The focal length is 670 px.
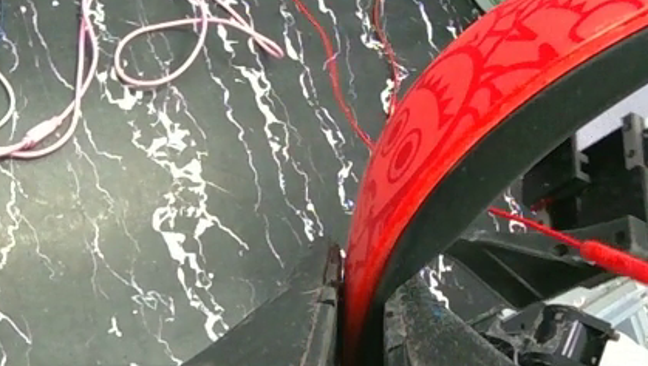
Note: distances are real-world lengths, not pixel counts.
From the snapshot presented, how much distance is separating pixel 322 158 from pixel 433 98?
0.59 m

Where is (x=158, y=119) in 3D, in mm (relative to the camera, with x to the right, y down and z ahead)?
(-148, -58, 615)

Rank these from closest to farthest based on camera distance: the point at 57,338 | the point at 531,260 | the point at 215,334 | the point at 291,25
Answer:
1. the point at 531,260
2. the point at 57,338
3. the point at 215,334
4. the point at 291,25

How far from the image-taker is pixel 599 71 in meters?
0.09

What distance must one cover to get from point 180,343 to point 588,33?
53.9cm

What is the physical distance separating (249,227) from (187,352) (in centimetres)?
12.5

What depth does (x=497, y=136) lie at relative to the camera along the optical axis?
0.307 feet

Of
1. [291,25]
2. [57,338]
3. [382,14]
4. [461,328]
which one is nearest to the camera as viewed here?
[461,328]

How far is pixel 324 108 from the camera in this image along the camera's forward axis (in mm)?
706

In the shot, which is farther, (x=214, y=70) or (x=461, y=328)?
(x=214, y=70)

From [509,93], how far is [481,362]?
37 millimetres

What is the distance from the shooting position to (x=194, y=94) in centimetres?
63.7

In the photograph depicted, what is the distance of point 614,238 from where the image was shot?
342mm

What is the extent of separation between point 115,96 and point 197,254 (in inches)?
6.16

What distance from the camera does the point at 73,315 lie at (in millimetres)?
545

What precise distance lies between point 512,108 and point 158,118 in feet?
1.82

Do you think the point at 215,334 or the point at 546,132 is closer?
the point at 546,132

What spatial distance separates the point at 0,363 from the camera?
20.23 inches

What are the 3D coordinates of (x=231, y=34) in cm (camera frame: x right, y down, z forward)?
(-9.1, -14.8, 67.0)

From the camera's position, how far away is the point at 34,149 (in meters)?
0.56

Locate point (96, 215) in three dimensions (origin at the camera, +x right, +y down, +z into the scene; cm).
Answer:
(-18.8, 2.7, 57.0)

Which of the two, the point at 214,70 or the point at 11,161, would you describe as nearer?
the point at 11,161

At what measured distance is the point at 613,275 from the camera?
355 millimetres
